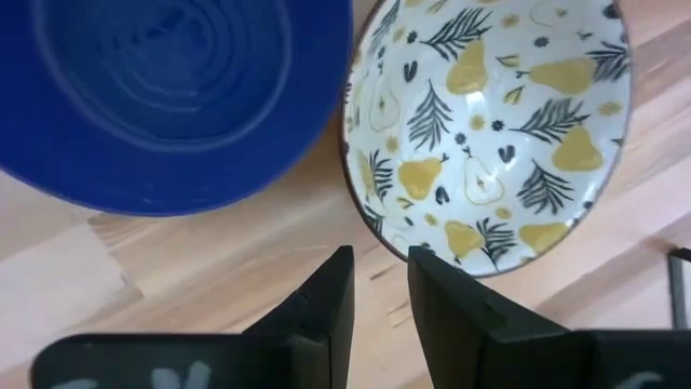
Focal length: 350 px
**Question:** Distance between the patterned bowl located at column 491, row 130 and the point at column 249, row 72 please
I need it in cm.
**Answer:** That's roughly 11.4cm.

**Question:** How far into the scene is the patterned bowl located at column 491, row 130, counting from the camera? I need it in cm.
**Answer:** Around 16.8cm.

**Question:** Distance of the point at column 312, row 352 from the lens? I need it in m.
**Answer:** The camera is 0.044m from the point at column 312, row 352.

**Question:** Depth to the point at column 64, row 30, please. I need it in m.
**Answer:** Somewhere near 0.124m.

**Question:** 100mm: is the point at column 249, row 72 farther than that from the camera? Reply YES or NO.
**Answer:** YES

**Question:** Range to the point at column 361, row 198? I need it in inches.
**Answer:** The depth is 4.4in.

